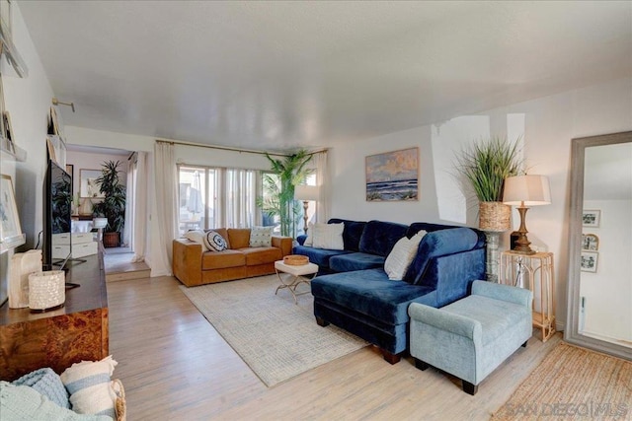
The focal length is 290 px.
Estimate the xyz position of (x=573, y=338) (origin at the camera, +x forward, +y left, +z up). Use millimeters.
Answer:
(2641, -2311, -1153)

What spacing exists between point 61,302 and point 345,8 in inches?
81.3

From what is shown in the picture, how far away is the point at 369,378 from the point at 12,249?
2.34 meters

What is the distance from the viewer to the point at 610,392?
195cm

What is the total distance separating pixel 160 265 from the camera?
196 inches

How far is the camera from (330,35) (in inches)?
74.2

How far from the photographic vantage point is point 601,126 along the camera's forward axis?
2.62 m

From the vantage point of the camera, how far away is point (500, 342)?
82.3 inches

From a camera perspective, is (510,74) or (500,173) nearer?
(510,74)

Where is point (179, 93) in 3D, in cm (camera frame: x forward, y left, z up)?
(288, 134, 115)

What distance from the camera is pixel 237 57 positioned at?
7.13ft

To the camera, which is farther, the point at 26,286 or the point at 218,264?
the point at 218,264

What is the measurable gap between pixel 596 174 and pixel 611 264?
803 millimetres

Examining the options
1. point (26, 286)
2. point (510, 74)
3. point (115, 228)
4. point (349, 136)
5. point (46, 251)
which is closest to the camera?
point (26, 286)

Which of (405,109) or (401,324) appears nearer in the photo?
(401,324)

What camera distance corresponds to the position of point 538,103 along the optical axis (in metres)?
3.01

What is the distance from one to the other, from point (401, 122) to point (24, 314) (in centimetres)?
394

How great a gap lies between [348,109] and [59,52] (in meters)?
2.56

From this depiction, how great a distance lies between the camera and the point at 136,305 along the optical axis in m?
3.55

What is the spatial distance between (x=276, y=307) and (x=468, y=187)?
9.03ft

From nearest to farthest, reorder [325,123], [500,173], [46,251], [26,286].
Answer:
[26,286] < [46,251] < [500,173] < [325,123]

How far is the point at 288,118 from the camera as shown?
3738 mm

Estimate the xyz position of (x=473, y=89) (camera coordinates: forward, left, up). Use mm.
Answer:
(2764, -1481, 1142)
